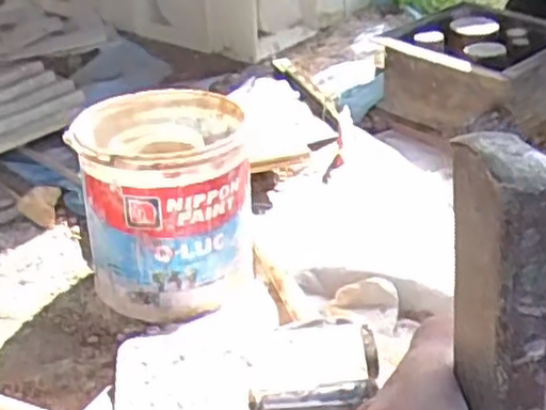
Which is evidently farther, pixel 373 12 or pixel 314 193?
pixel 373 12

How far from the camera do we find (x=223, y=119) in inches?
31.86

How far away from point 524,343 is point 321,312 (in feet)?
2.17

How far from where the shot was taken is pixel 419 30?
47.40 inches

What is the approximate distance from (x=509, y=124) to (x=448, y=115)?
103 mm

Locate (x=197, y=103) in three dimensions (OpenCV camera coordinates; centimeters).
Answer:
(-8.1, -11.0, 80.5)

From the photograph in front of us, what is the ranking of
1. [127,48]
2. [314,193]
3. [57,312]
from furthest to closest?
[127,48], [314,193], [57,312]

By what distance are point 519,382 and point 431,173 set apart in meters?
0.96

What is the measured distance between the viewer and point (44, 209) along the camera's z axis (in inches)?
36.70

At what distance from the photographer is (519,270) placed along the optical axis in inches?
4.52

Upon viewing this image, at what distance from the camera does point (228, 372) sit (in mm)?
620

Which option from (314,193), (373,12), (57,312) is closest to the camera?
(57,312)

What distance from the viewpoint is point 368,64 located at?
138.3 centimetres

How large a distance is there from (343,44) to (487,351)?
4.455 feet

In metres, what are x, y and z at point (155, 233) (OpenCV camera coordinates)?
(-0.113, 0.027, 0.713)

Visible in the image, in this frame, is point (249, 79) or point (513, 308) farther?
point (249, 79)

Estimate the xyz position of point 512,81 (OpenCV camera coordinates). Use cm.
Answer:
(34.7, -17.8, 109.0)

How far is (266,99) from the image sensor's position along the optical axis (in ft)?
3.96

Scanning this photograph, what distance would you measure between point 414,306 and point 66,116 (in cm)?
54.7

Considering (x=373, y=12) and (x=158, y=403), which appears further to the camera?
(x=373, y=12)

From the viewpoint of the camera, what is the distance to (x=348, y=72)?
4.459ft

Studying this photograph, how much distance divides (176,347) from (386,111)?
64.7 cm

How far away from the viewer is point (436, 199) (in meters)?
1.04
